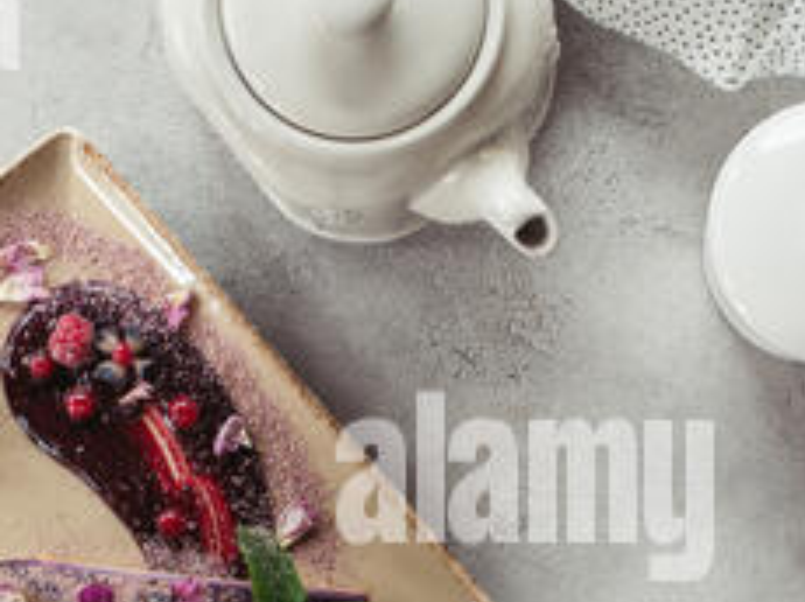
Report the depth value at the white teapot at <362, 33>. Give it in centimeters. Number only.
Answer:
84.8
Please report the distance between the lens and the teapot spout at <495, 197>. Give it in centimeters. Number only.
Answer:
88.3
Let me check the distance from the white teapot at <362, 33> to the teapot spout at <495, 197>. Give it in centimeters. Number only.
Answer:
7.5
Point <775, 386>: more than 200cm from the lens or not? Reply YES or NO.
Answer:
NO.
